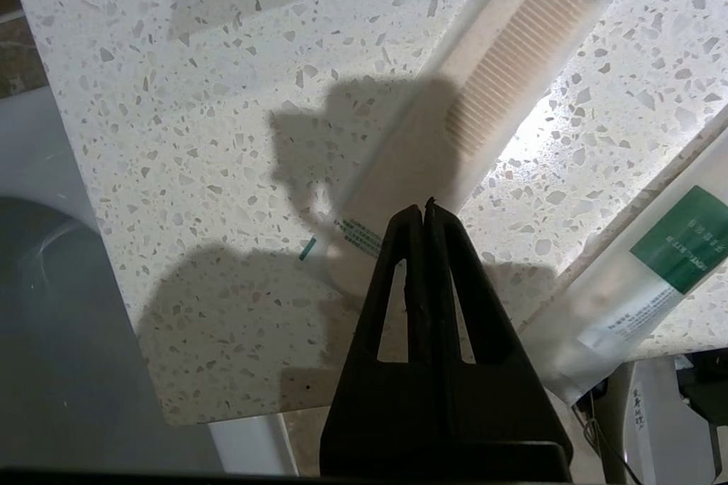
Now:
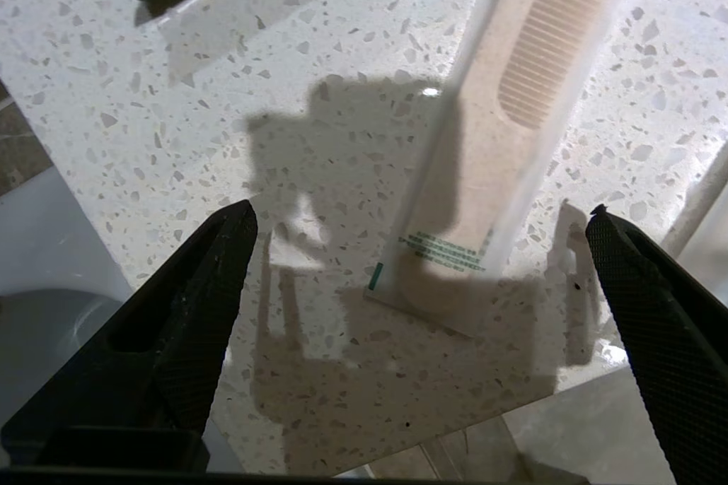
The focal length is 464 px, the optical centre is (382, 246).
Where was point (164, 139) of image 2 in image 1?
[152, 85]
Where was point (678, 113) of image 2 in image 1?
[592, 171]
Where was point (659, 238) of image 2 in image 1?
[554, 273]
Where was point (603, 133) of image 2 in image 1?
[526, 173]
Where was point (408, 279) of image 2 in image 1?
[334, 258]
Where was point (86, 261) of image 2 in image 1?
[67, 181]
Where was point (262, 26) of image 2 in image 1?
[258, 8]
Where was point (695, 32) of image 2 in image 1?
[619, 107]
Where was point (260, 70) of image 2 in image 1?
[248, 45]
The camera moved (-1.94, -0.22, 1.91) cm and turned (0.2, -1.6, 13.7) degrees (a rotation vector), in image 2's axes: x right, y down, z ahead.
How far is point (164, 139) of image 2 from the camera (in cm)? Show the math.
Match in image 1: (152, 85)
Lens distortion: small
Without the rotation = (152, 85) rotated by (-0.2, 1.6, -13.7) degrees = (137, 146)
Shift in x = 137 - 164 = -27 px
Pixels from centre = 137 - 382 = -245 px
Depth = (focal length * move right - pixels from centre * move ahead) / shift = (464 * (-1.94) - (-245) * 1.91) / (-27) = (-900.16 - (-467.95)) / (-27) = -432.21 / (-27) = 16.0 cm
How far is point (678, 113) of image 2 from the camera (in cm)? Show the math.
Match in image 1: (592, 171)
Lens distortion: small
Without the rotation = (592, 171) rotated by (-0.2, 1.6, -13.7) degrees = (584, 122)
Shift in x = 584 - 678 = -94 px
Pixels from centre = 584 - 382 = 202 px
Depth = (focal length * move right - pixels from centre * move ahead) / shift = (464 * (-1.94) - 202 * 1.91) / (-94) = (-900.16 - 385.82) / (-94) = -1285.98 / (-94) = 13.7 cm
